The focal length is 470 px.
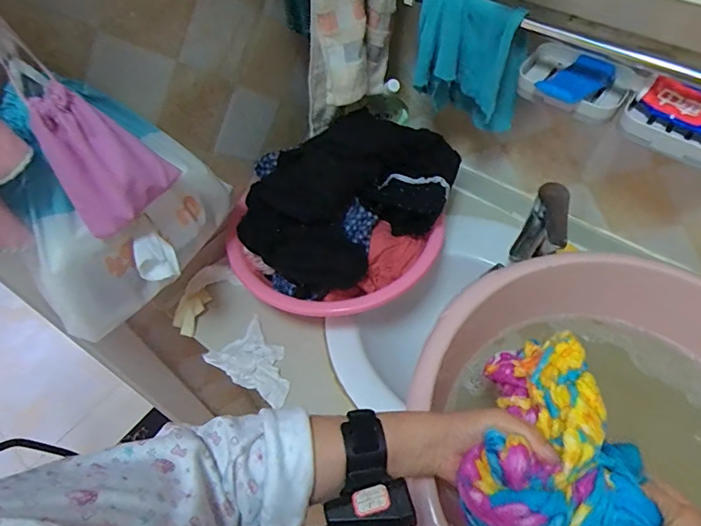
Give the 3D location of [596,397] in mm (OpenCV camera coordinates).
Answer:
(209, 114, 395)

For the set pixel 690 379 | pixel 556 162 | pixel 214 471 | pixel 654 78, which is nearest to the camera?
pixel 214 471

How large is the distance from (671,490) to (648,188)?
442mm

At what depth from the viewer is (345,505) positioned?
37.4cm

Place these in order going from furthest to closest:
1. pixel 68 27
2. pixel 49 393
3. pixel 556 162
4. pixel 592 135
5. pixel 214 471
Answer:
pixel 49 393, pixel 556 162, pixel 592 135, pixel 68 27, pixel 214 471

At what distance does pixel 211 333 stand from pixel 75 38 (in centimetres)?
50.1

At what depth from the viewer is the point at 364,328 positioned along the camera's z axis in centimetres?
76.3

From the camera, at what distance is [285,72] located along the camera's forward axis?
726 millimetres

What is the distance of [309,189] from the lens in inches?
25.15

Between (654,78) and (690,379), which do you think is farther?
(690,379)

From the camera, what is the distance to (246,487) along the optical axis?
0.36m

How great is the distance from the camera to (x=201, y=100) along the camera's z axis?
63.2 cm

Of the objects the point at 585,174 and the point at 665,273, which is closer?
the point at 665,273

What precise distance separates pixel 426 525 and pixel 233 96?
0.60m

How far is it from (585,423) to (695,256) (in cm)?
52.6

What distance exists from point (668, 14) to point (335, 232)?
511 millimetres

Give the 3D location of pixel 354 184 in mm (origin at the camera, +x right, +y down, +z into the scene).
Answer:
(6, -112, 663)

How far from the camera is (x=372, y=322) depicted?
2.540 ft

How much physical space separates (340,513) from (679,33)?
0.69 metres

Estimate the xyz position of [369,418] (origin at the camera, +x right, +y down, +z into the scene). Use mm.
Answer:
(16, 135, 405)

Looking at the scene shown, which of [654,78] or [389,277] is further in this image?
[389,277]

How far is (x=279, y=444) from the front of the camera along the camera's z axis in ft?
1.24

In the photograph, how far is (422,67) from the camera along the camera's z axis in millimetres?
629
